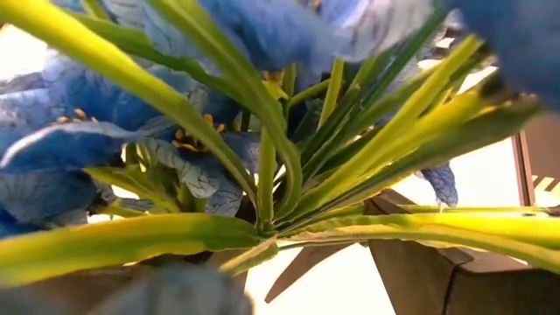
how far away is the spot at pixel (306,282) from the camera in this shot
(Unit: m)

About 0.294 metres from the camera.

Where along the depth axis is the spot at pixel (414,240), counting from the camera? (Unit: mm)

Close to 71 millimetres.

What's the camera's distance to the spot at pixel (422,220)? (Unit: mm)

Maybe 79 millimetres.

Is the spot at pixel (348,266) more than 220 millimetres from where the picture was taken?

Yes

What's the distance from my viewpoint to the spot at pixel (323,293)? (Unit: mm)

289 millimetres from the camera.

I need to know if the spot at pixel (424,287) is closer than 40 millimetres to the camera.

No

